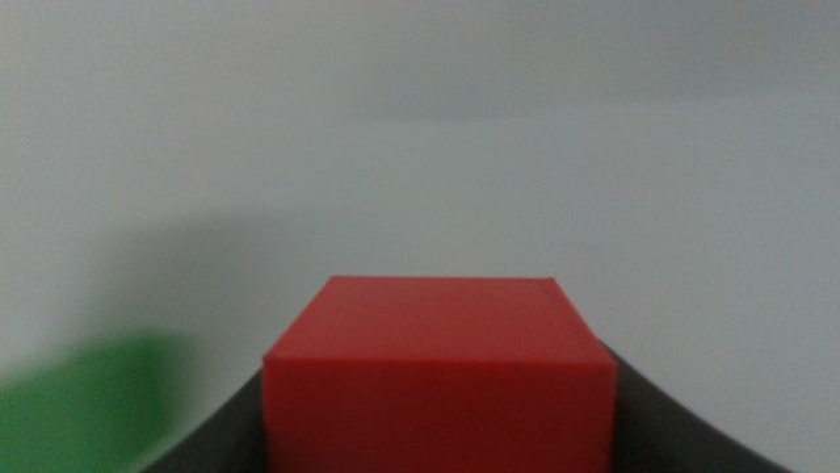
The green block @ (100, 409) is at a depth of 21.4 centimeters.
